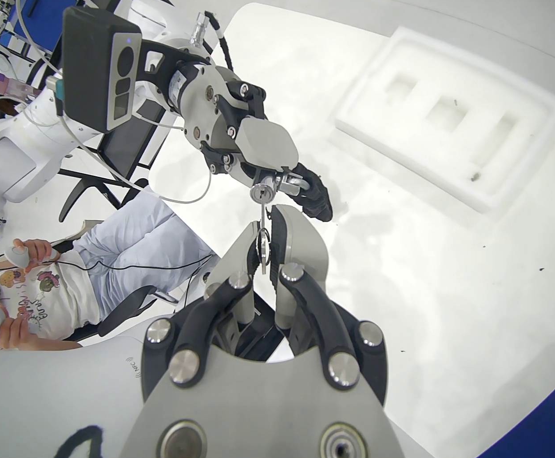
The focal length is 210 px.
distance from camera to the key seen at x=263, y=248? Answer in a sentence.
The key seen at x=263, y=248 is at a depth of 111 millimeters.

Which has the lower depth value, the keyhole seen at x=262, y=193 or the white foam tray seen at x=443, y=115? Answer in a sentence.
Depth-wise, of the keyhole seen at x=262, y=193 and the white foam tray seen at x=443, y=115, the nearer is the keyhole.

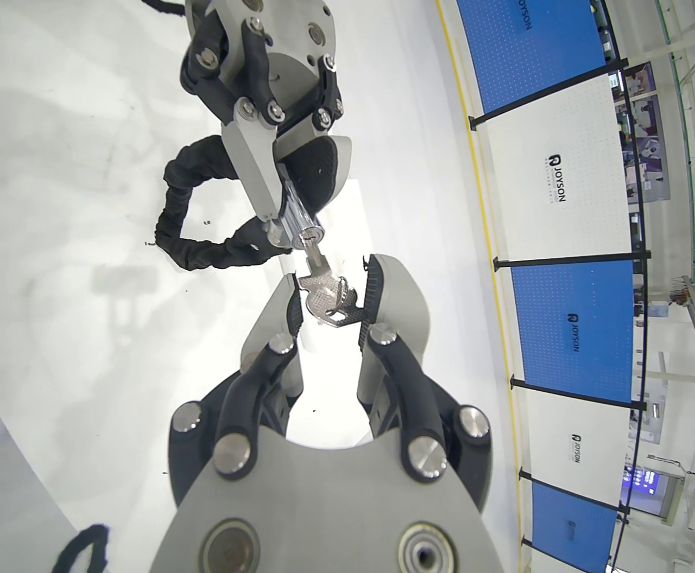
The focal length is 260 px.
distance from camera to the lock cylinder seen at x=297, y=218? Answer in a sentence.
The lock cylinder seen at x=297, y=218 is at a depth of 135 millimeters.

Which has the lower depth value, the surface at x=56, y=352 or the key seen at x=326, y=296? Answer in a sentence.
Depth-wise, of the surface at x=56, y=352 and the key seen at x=326, y=296, the nearer is the key seen at x=326, y=296.

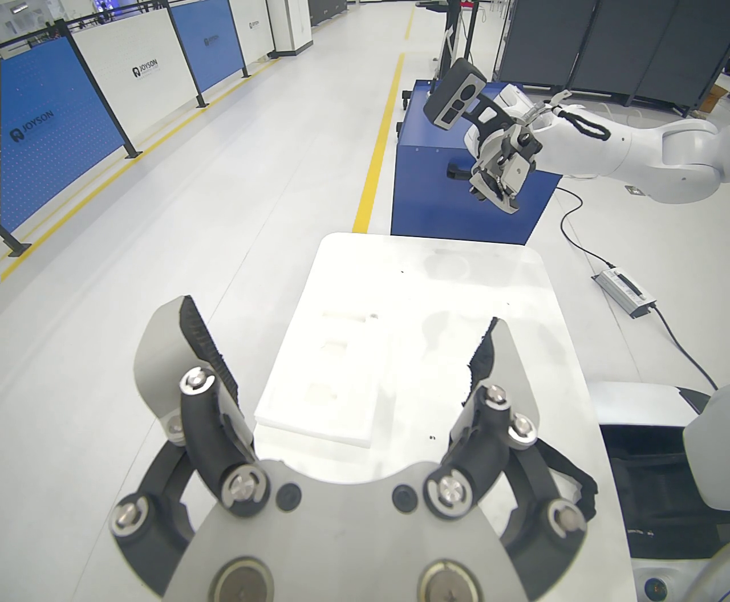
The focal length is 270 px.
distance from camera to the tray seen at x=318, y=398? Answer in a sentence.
The tray seen at x=318, y=398 is at a depth of 477 millimeters.

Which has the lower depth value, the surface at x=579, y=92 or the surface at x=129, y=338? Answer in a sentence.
Depth-wise, of the surface at x=579, y=92 and the surface at x=129, y=338, the nearer is the surface at x=129, y=338.

